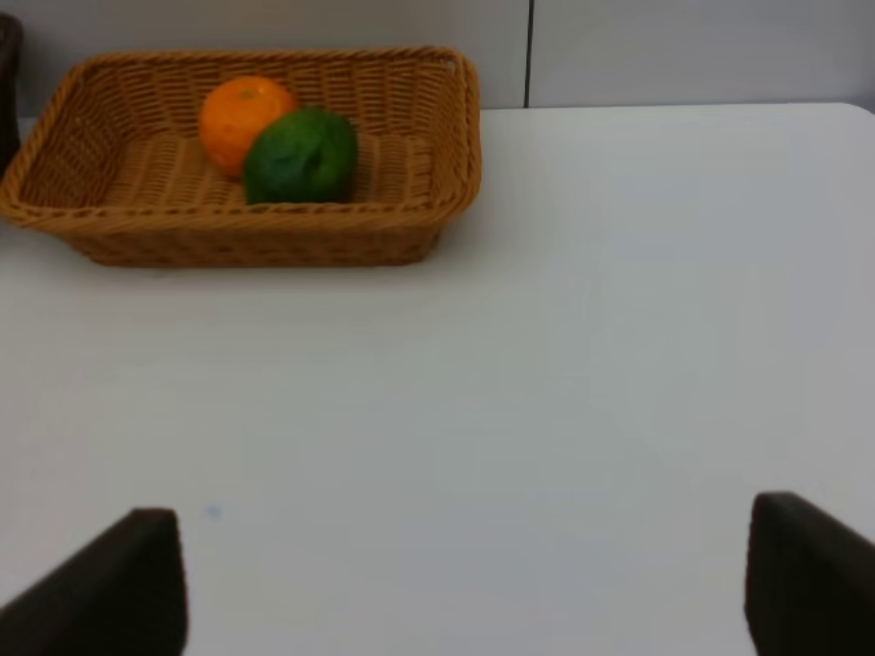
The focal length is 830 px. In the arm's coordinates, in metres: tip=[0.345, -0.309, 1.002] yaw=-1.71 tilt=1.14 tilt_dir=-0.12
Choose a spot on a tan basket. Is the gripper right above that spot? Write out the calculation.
Tan basket: at (410, 233)
Where the gripper would land: below the image
Gap right in the image: about -0.018 m
Gap up in the image: about 0.332 m
Image right, in the arm's axes = (cos(yaw), sin(yaw)) = (cos(-1.71), sin(-1.71)) = (-0.139, -0.990)
Image up, in the arm's axes = (-sin(yaw), cos(yaw)) = (0.990, -0.139)
Move = gap right * image right + gap up * image up = -0.018 * (-0.139, -0.990) + 0.332 * (0.990, -0.139) = (0.331, -0.028) m
Target = tip + move = (0.345, -0.309) + (0.331, -0.028) = (0.676, -0.337) m
Length of the move = sqrt(0.331^2 + (-0.028)^2) = 0.332 m
Lined up (within 0.02 m)? 0.332 >= 0.02, so no
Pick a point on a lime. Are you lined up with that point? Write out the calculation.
Lime: at (302, 153)
Where the gripper would land: below the image
Gap right in the image: about -0.084 m
Gap up in the image: about 0.377 m
Image right, in the arm's axes = (cos(yaw), sin(yaw)) = (cos(-1.71), sin(-1.71)) = (-0.139, -0.990)
Image up, in the arm's axes = (-sin(yaw), cos(yaw)) = (0.990, -0.139)
Move = gap right * image right + gap up * image up = -0.084 * (-0.139, -0.990) + 0.377 * (0.990, -0.139) = (0.385, 0.031) m
Target = tip + move = (0.345, -0.309) + (0.385, 0.031) = (0.730, -0.278) m
Length of the move = sqrt(0.385^2 + 0.031^2) = 0.386 m
Lined up (within 0.02 m)? 0.386 >= 0.02, so no
